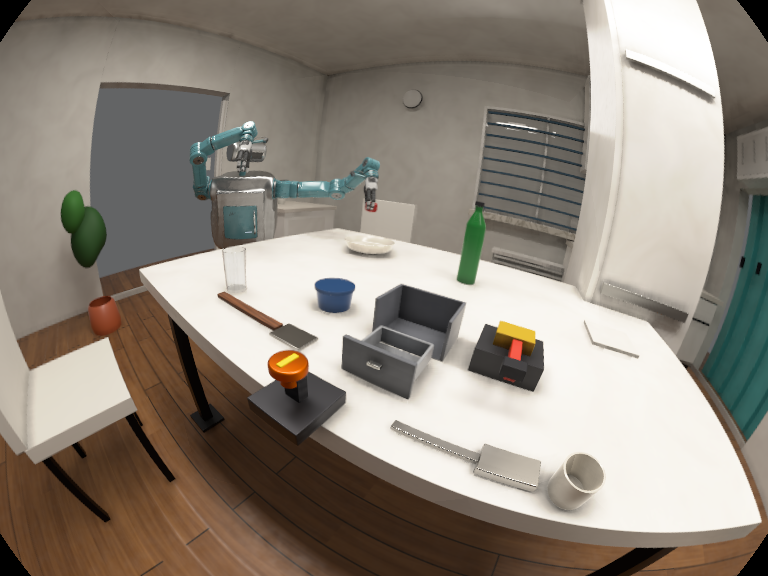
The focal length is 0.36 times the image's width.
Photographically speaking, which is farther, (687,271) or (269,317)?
(687,271)

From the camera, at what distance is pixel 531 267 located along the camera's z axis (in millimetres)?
2682

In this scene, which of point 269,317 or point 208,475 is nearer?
point 269,317

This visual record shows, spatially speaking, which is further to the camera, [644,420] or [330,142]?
[330,142]

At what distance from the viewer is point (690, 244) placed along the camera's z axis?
0.646 metres

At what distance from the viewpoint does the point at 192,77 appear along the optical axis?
182.4cm

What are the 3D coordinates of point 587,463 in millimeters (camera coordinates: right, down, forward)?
(269, 232, 239)

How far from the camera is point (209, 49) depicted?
1.794 meters

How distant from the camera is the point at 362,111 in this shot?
3395 millimetres

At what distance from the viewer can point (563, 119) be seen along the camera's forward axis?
2.164 metres

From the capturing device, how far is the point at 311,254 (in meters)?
1.152

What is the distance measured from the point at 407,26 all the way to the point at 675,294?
10.460ft

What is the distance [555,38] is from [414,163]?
2335 mm

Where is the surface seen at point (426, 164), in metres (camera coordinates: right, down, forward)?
(0.537, -1.562, 3.208)

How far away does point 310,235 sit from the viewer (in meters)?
1.536

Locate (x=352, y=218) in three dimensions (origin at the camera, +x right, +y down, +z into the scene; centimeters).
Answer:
(-46.6, -102.9, 396.2)

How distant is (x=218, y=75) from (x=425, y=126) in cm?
265.0

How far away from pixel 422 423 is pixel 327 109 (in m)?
4.562

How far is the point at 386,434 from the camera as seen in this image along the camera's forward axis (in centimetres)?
34.2

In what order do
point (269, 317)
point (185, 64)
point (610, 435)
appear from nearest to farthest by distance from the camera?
point (610, 435) → point (269, 317) → point (185, 64)

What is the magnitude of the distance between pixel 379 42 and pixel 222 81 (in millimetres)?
1903

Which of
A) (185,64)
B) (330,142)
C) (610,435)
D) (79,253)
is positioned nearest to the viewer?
(610,435)

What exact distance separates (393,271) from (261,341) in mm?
629
